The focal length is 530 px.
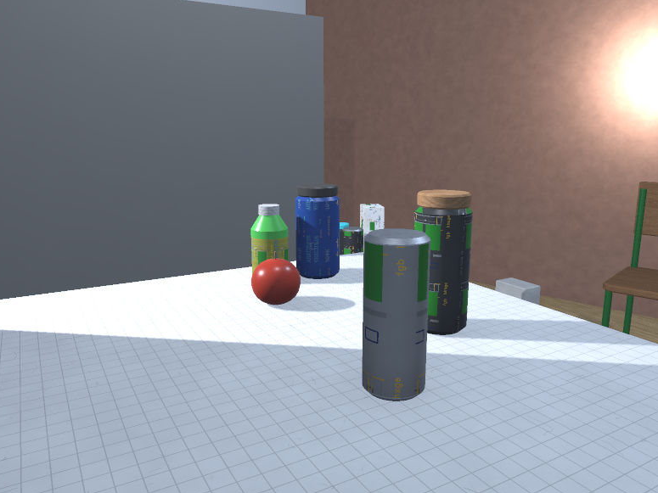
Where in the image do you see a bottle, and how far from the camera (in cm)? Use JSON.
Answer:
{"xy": [268, 235], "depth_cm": 74.8}

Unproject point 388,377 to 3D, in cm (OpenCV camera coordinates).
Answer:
(4.7, 10.4, 42.0)

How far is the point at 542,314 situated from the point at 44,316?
0.594 m

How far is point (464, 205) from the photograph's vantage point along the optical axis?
54.2 centimetres

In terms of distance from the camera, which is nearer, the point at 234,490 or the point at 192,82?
the point at 234,490

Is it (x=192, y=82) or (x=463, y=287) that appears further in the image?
(x=192, y=82)

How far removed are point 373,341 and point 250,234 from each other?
2.264ft

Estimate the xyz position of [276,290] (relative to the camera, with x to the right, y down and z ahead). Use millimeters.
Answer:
(-64, 54, 642)

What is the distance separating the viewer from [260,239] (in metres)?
0.751

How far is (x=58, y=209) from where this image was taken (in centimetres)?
89.3

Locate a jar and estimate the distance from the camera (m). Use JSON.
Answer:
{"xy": [447, 256], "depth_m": 0.545}

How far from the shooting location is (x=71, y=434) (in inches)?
15.01

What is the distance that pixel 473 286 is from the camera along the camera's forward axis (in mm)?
751

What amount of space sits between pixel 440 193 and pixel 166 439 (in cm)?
35.0

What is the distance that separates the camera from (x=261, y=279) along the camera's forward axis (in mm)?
645

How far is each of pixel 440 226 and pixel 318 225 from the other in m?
0.261

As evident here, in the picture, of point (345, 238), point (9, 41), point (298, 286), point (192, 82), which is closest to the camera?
point (298, 286)

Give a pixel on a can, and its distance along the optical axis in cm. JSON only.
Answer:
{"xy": [395, 312], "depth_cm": 40.8}

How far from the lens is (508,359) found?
1.664 feet

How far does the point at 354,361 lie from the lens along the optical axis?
1.654 feet
